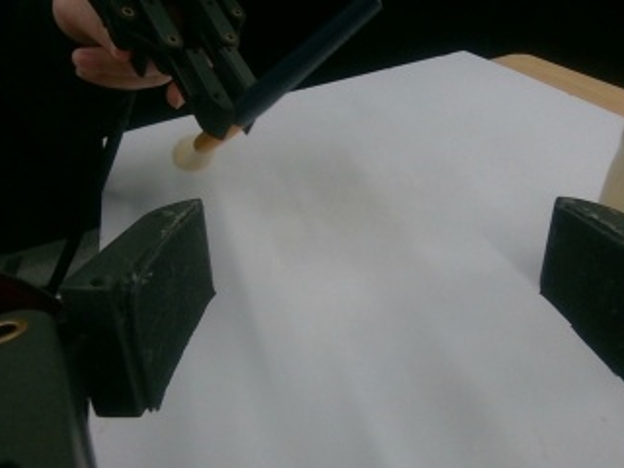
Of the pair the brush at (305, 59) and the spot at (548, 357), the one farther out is the spot at (548, 357).
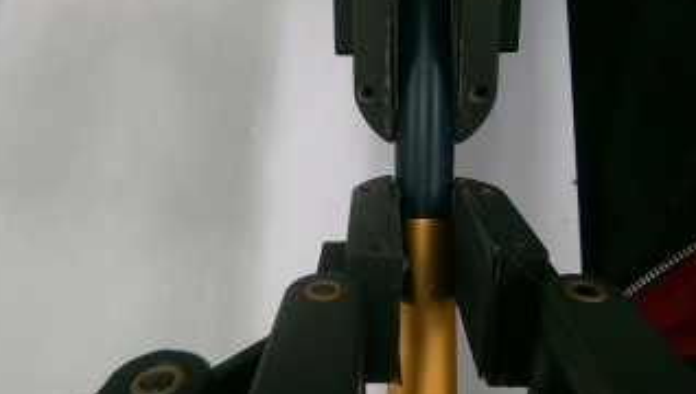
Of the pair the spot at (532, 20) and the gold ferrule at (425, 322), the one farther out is the spot at (532, 20).
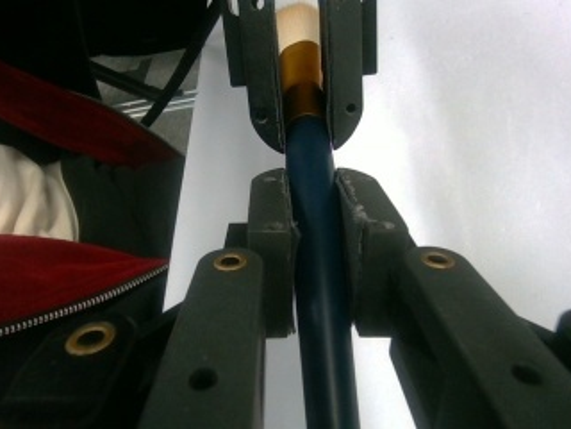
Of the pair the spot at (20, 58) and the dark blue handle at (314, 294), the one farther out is the spot at (20, 58).
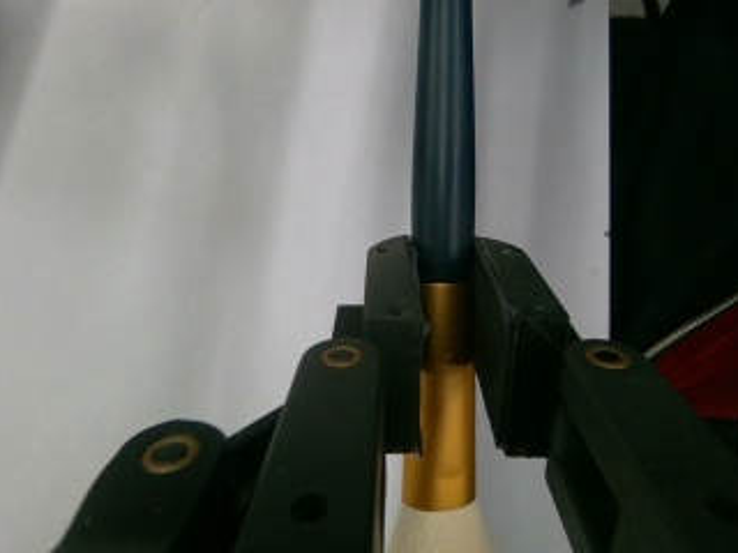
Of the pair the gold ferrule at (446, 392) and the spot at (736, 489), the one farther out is the gold ferrule at (446, 392).
